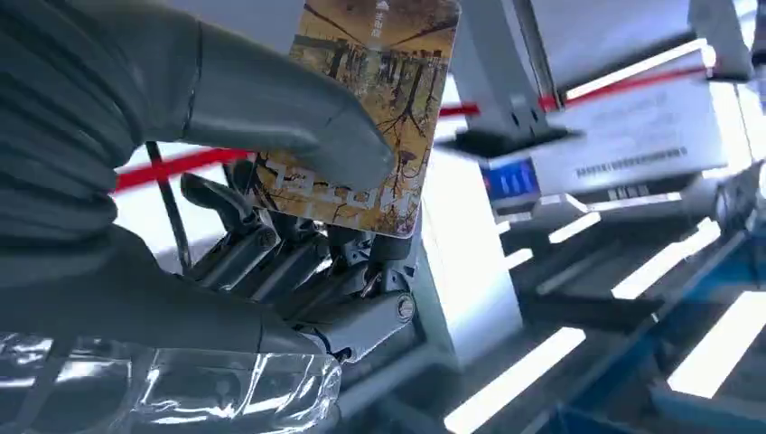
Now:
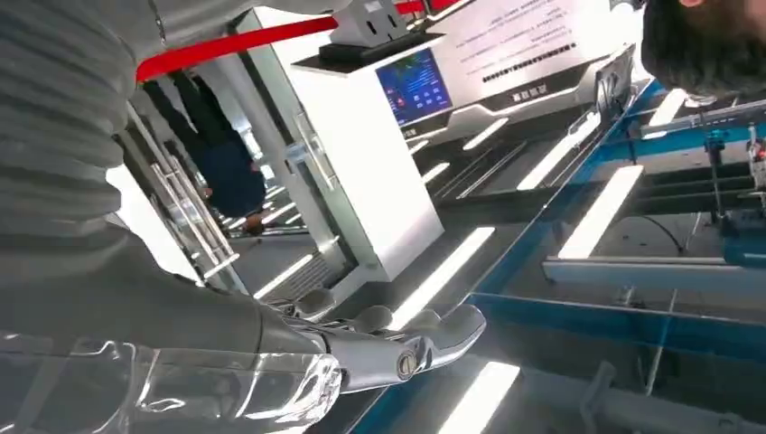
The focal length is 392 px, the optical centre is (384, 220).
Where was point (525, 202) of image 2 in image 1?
[620, 310]
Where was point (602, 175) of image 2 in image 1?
[722, 297]
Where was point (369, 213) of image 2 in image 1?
[449, 292]
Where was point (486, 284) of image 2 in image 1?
[577, 397]
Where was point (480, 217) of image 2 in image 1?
[566, 318]
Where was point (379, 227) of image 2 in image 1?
[457, 304]
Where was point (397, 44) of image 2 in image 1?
[535, 137]
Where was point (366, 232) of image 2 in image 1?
[441, 306]
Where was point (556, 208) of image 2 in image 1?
[662, 325]
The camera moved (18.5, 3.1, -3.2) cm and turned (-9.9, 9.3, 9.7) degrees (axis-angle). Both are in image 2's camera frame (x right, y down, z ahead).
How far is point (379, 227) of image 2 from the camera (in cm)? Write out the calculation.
Same point in image 1: (457, 304)
Lens distortion: small
Without the rotation = (457, 304) rotated by (9.9, -9.3, -9.7) degrees = (399, 227)
Disparity in x = 399 − 379 = 20 px
Pixels from centre = 399 − 384 = 15 px
Depth = (focal length × move right − pixels from centre × move ahead) ÷ disparity = (392 × 18.5 − 15 × (-3.2)) ÷ 20 = (7252 − (-48)) ÷ 20 = 7300 ÷ 20 = 365.0 cm
